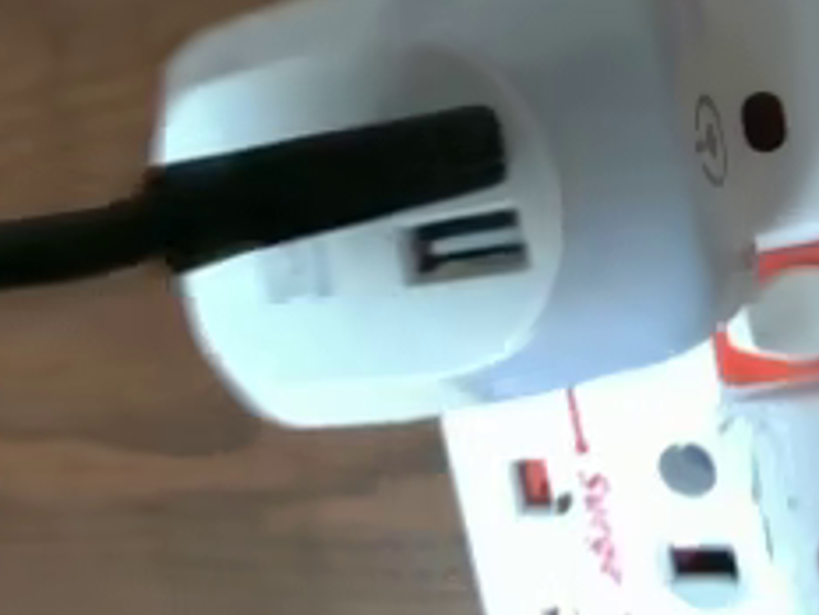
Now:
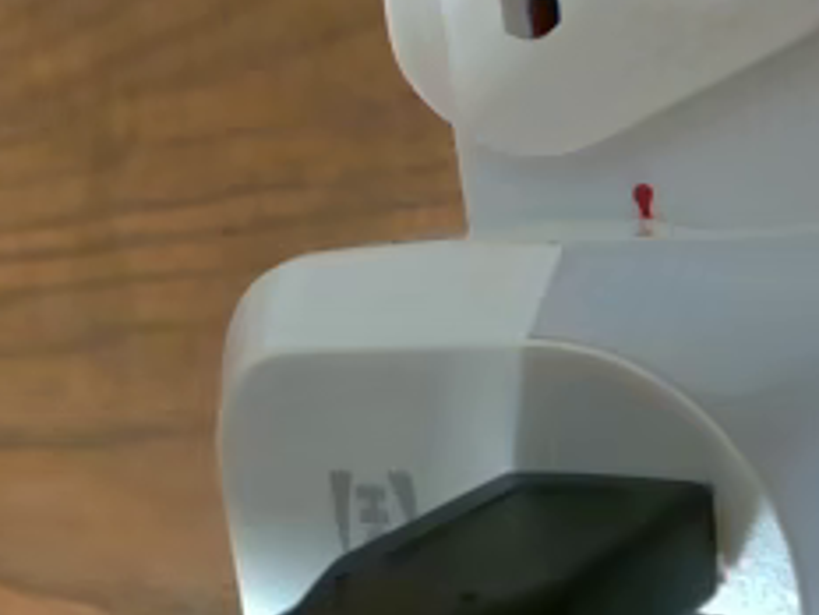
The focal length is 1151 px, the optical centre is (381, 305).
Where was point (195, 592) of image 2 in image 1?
[176, 408]
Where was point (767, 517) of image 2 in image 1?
[534, 128]
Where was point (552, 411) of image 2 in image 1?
[389, 84]
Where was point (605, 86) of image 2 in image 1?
out of view
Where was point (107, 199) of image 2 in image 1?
[63, 73]
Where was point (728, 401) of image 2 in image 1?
[503, 52]
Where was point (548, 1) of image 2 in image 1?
out of view
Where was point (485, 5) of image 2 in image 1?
out of view
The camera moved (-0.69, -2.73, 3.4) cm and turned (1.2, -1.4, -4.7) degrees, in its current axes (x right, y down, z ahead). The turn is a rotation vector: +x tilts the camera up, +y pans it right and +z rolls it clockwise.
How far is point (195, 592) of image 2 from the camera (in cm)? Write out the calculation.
In image 1: (176, 408)
Lens distortion: small
Corrected for the turn = (176, 408) rotated by (-1.2, 1.4, 4.7) degrees = (196, 416)
Disparity in y = 416 − 592 = -176 px
Pixels from centre = 416 − 305 = 111 px
Depth = (focal length × move down − pixels from centre × move ahead) ÷ disparity = (1151 × (-2.73) − 111 × 3.4) ÷ (-176) = (-3142.23 − 377.4) ÷ (-176) = -3519.63 ÷ (-176) = 20.0 cm
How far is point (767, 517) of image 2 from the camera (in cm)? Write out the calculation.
In image 1: (534, 128)
Lens distortion: small
Corrected for the turn = (534, 128) rotated by (-1.2, 1.4, 4.7) degrees = (575, 166)
Disparity in y = 166 − 517 = -351 px
Pixels from centre = 166 − 305 = -139 px
Depth = (focal length × move down − pixels from centre × move ahead) ÷ disparity = (1151 × (-2.73) − (-139) × 3.4) ÷ (-351) = (-3142.23 − (-472.6)) ÷ (-351) = -2669.63 ÷ (-351) = 7.6 cm
